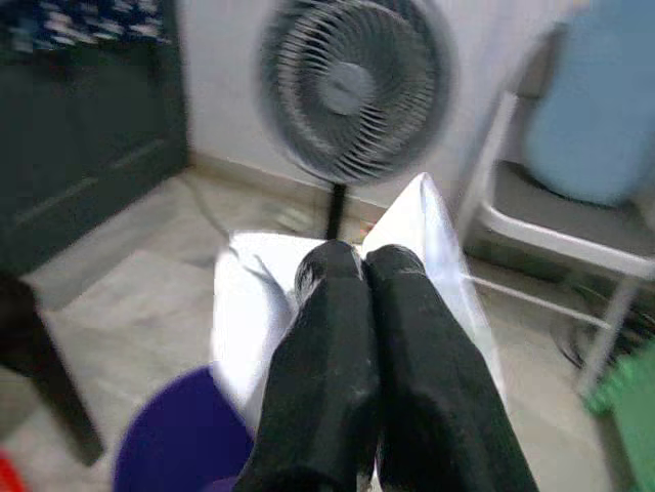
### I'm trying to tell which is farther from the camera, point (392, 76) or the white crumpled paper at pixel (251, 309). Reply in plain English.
My answer is point (392, 76).

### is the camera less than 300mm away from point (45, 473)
nope

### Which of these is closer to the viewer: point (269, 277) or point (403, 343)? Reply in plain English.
Point (403, 343), it seems.

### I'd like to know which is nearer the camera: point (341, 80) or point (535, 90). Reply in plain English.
Point (341, 80) is closer to the camera.

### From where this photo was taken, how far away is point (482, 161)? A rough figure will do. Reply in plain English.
The camera is 1007mm from point (482, 161).

